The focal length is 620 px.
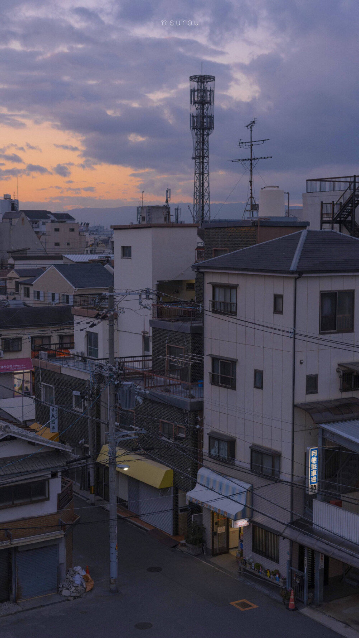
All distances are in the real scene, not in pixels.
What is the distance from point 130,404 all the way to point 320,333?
1108cm

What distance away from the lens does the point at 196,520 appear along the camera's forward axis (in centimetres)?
2925

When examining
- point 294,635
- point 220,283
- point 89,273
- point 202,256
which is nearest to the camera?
point 294,635

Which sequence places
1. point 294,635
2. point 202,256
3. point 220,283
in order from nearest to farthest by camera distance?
point 294,635
point 220,283
point 202,256

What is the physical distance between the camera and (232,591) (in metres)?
24.5

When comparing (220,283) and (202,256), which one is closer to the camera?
(220,283)

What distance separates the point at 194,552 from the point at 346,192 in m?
21.0

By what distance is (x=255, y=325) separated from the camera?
25.4 meters

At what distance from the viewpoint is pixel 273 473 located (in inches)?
971

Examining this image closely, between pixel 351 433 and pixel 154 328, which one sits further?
pixel 154 328

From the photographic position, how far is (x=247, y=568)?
25.7 metres

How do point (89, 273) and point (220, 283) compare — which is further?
point (89, 273)

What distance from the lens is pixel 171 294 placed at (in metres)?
37.3

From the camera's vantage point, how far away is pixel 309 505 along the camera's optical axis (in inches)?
948

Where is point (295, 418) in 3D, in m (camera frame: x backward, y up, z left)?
(-23.78, -3.81, -4.46)

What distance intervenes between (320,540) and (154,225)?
65.0ft

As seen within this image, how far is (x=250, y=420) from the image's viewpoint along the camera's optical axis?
84.2 feet

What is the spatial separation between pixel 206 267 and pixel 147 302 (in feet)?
24.9

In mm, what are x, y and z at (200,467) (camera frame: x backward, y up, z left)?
(-29047, -6959, -968)

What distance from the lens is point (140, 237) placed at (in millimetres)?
36406

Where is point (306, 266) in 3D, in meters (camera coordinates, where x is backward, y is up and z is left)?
(-23.55, 2.01, -4.82)

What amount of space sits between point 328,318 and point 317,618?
11.1 metres

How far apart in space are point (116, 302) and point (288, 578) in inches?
773
